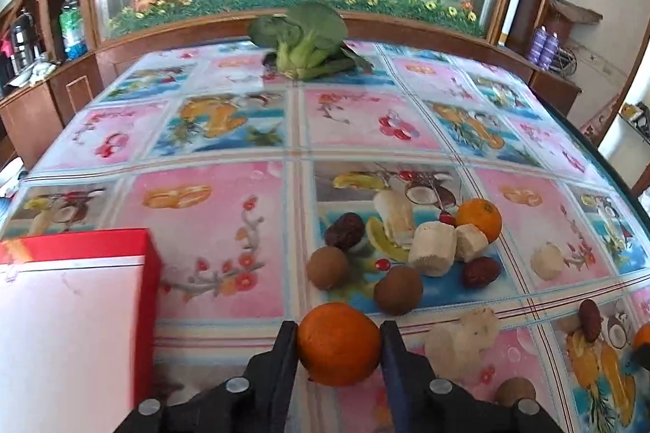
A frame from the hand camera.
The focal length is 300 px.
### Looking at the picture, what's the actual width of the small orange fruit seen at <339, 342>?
approx. 30 millimetres

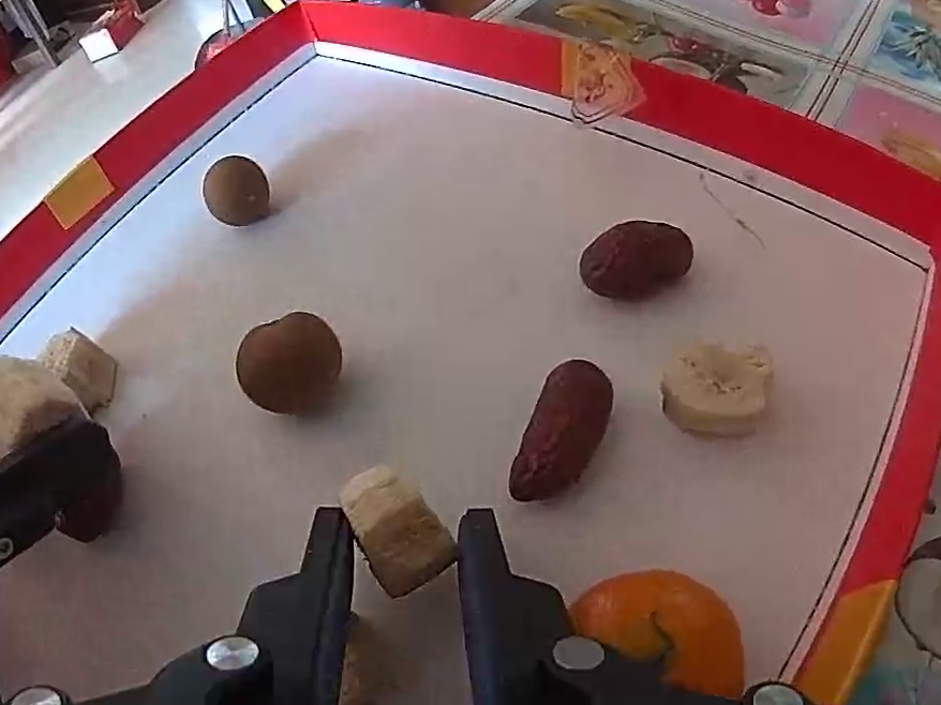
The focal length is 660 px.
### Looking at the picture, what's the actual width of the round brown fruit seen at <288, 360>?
approx. 25 millimetres

